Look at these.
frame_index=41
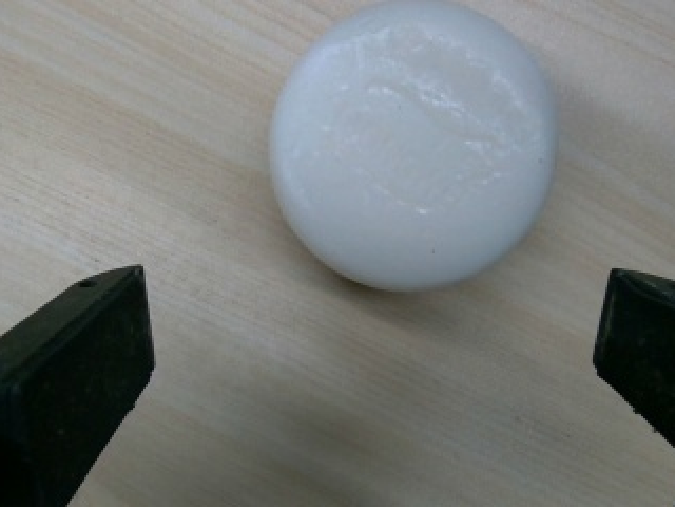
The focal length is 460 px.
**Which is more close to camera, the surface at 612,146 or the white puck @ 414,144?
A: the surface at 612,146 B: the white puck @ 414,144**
B: the white puck @ 414,144

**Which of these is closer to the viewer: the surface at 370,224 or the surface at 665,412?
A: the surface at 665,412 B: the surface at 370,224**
A: the surface at 665,412

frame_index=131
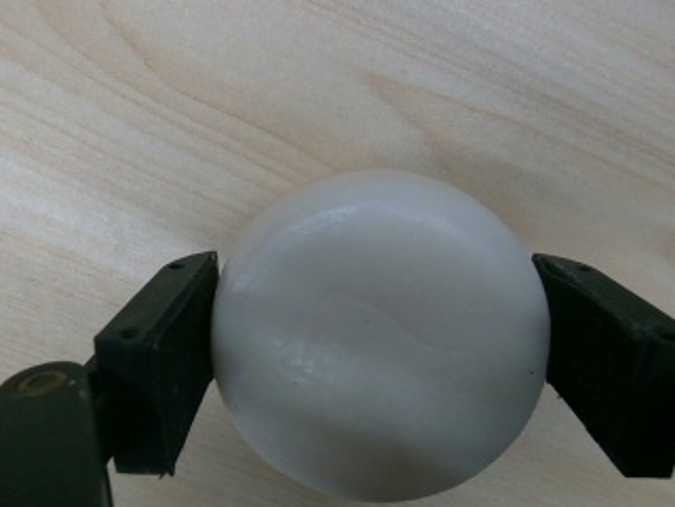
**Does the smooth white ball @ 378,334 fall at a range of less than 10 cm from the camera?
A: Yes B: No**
A: Yes

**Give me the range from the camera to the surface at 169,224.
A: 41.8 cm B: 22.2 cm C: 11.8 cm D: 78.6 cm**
C: 11.8 cm

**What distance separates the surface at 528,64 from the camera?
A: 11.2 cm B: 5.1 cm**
A: 11.2 cm

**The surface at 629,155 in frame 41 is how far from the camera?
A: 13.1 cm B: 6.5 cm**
A: 13.1 cm

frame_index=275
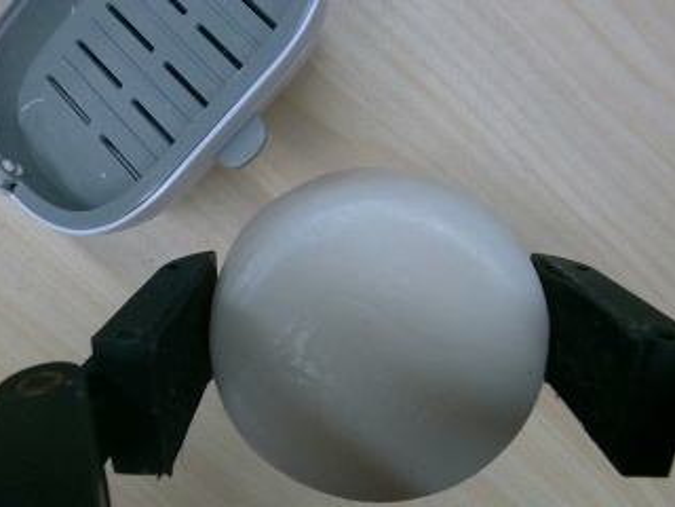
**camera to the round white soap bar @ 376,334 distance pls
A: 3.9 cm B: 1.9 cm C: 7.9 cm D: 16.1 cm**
C: 7.9 cm

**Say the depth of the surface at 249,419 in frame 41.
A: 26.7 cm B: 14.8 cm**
B: 14.8 cm

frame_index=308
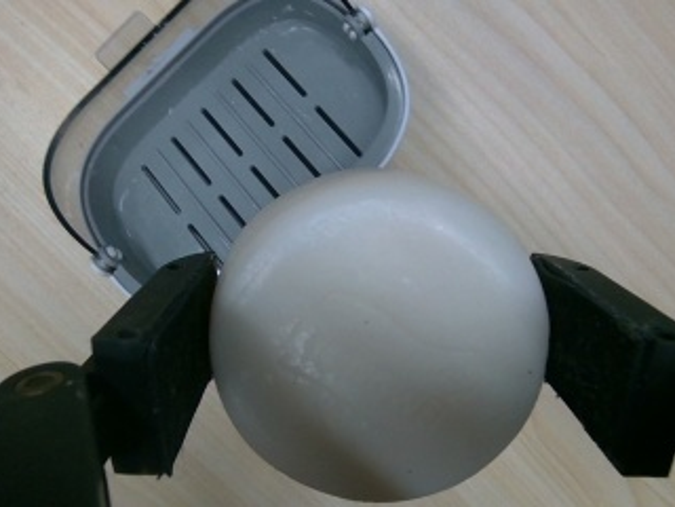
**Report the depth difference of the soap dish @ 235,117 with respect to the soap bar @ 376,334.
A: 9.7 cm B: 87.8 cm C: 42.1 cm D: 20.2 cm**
A: 9.7 cm

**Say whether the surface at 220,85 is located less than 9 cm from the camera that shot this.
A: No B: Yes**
A: No

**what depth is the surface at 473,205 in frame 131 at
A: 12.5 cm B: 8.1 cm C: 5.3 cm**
B: 8.1 cm

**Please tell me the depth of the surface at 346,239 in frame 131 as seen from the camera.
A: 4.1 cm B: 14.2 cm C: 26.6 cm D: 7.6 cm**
D: 7.6 cm

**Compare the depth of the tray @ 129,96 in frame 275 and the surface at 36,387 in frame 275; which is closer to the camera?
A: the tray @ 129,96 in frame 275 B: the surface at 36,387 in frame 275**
B: the surface at 36,387 in frame 275

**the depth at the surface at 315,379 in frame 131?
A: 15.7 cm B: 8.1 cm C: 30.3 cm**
B: 8.1 cm

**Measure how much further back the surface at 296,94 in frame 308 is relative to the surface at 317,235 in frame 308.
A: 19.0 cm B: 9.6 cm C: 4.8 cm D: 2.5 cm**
B: 9.6 cm

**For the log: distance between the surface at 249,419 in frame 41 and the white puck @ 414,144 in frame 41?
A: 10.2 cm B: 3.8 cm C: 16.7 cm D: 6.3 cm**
A: 10.2 cm

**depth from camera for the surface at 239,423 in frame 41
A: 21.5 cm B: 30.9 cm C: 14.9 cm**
C: 14.9 cm

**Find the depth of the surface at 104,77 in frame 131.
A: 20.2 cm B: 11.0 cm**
B: 11.0 cm

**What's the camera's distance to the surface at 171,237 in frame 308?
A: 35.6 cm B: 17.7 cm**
B: 17.7 cm

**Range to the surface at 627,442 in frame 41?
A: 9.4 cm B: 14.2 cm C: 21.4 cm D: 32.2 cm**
B: 14.2 cm

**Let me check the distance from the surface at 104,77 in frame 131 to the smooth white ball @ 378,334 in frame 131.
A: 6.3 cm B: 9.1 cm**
B: 9.1 cm

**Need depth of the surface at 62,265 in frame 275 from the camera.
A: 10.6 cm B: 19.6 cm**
B: 19.6 cm

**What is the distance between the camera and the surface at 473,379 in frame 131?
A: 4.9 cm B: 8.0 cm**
B: 8.0 cm

